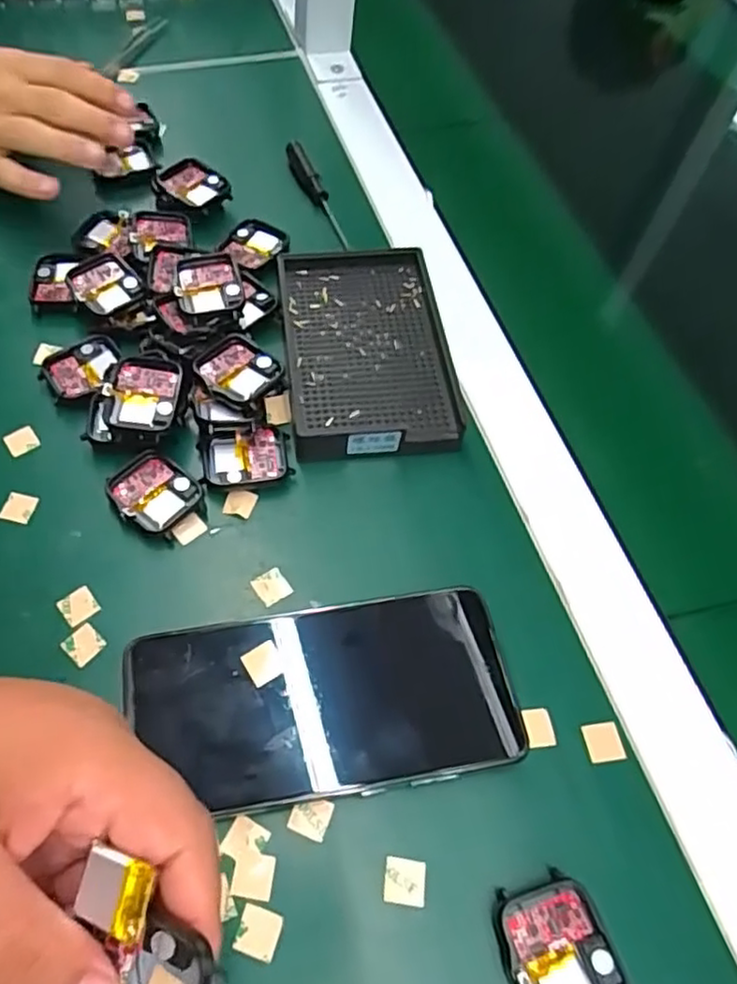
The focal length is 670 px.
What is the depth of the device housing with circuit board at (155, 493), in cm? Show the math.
Opposite edges: (122, 517), (182, 470)
Actual span parallel to the image plane ≈ 3.9 cm
Span in the image = √((182 − 122)² + (517 − 470)²) = 76 px
Depth = focal length × actual span / span in the image = 670 × 3.9 / 76 = 34.4 cm
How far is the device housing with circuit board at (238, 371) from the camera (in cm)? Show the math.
Opposite edges: (213, 345), (261, 400)
Actual span parallel to the image plane ≈ 4.0 cm
Span in the image = √((261 − 213)² + (400 − 345)²) = 73 px
Depth = focal length × actual span / span in the image = 670 × 4.0 / 73 = 36.7 cm
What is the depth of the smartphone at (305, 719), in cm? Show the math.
Opposite edges: (134, 734), (503, 672)
Actual span parallel to the image plane ≈ 16.1 cm
Span in the image = √((503 − 134)² + (734 − 672)²) = 374 px
Depth = focal length × actual span / span in the image = 670 × 16.1 / 374 = 28.8 cm
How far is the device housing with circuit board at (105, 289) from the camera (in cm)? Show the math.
Opposite edges: (74, 300), (137, 274)
Actual span parallel to the image plane ≈ 4.1 cm
Span in the image = √((137 − 74)² + (300 − 274)²) = 68 px
Depth = focal length × actual span / span in the image = 670 × 4.1 / 68 = 40.4 cm
